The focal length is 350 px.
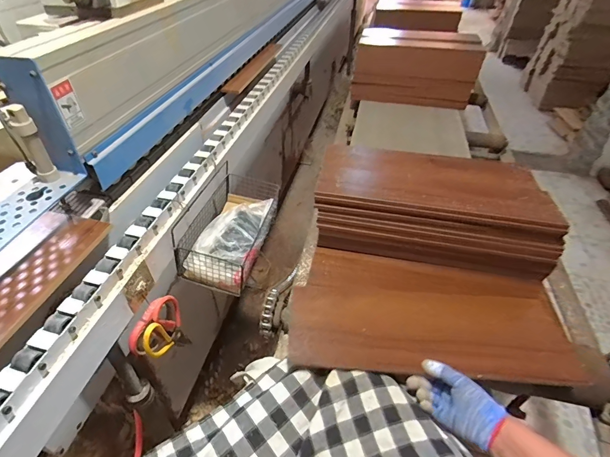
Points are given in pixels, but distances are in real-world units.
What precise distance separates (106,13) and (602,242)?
2.692 metres

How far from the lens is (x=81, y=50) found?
2.071 ft

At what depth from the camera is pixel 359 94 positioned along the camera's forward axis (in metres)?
1.659

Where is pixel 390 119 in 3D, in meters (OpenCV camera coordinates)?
(0.343, -0.441, 1.444)

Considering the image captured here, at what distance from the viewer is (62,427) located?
56.9cm

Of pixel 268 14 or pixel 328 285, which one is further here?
pixel 268 14

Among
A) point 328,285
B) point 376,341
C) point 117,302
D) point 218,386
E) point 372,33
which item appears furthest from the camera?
point 372,33

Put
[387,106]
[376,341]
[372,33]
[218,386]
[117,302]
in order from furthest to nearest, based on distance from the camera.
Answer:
1. [372,33]
2. [387,106]
3. [218,386]
4. [376,341]
5. [117,302]

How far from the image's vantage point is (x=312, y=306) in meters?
0.653

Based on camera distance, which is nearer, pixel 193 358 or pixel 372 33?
pixel 193 358

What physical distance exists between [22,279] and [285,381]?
0.430 m

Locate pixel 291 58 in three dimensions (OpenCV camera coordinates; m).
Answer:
(-0.054, -0.641, 1.312)

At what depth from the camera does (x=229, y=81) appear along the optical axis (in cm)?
103.2

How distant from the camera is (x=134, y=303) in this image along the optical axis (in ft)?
1.726

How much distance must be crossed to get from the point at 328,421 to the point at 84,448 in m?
1.026

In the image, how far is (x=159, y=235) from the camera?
0.585 m

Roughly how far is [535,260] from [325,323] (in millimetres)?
459

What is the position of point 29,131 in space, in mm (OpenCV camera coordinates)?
(-394, -138, 466)

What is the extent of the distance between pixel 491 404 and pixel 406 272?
0.991 ft

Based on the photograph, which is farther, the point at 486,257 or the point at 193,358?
the point at 193,358

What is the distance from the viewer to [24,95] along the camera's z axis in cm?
45.6

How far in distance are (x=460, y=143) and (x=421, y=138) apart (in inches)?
5.59

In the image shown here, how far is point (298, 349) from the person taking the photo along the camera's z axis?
0.590 meters
